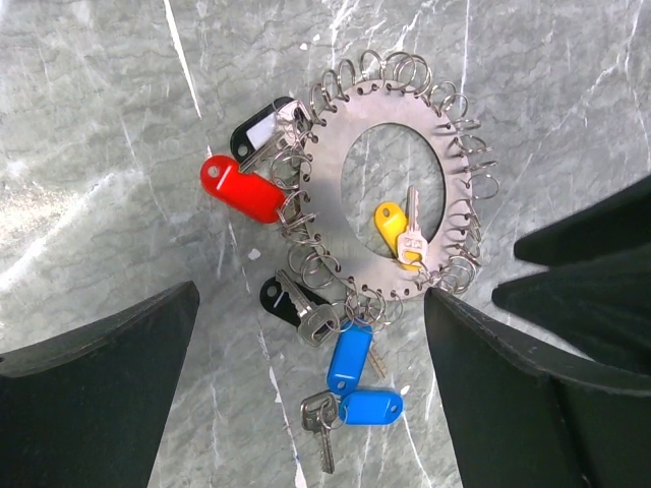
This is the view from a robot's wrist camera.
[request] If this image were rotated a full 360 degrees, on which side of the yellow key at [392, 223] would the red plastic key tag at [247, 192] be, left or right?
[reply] Left.
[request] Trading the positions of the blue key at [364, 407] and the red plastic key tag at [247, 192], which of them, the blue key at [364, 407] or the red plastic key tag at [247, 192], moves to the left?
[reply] The blue key.
